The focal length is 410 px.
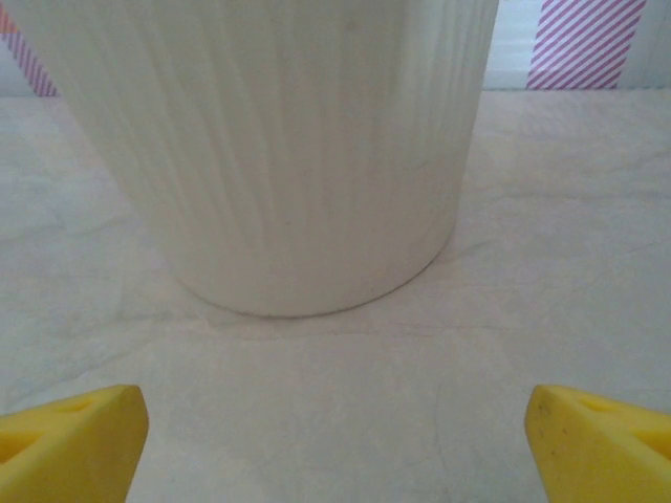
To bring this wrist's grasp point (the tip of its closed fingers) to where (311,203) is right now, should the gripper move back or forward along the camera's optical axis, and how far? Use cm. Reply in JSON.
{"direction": "forward", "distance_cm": 8.9}

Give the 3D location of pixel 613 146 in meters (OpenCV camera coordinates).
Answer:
(0.232, -0.087, 0.334)

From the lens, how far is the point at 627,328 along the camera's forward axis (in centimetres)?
21.1

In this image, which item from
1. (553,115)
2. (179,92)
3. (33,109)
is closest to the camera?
(179,92)

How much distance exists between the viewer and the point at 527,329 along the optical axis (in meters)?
0.217

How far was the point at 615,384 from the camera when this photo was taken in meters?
0.190

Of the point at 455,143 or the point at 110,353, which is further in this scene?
the point at 110,353

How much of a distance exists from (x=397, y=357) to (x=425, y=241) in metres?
0.068

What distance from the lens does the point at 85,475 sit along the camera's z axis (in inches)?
2.86

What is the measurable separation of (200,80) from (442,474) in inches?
7.11

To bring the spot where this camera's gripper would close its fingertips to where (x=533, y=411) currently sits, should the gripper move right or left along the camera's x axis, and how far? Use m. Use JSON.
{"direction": "right", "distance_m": 0.044}

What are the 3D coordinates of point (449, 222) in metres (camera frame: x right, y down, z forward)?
(0.074, -0.019, 0.257)

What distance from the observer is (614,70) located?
420 millimetres

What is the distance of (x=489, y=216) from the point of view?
286 millimetres

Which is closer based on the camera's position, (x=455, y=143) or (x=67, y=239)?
(x=455, y=143)

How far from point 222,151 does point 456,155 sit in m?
0.122

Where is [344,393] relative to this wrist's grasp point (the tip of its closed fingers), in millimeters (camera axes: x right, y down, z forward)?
(5, 34, 110)

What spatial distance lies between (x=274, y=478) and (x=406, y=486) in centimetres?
5.6

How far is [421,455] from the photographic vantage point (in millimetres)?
178

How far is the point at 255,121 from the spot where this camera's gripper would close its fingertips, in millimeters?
106

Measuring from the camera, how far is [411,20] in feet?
0.461

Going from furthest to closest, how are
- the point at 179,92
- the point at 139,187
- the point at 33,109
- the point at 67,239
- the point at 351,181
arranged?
the point at 33,109, the point at 67,239, the point at 139,187, the point at 351,181, the point at 179,92

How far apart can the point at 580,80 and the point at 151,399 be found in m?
0.494

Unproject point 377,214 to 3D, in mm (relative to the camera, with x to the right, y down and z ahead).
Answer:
(22, -18, 196)

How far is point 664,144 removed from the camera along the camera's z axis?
1.072 ft

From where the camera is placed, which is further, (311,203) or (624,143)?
(624,143)

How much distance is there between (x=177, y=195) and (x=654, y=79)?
485 millimetres
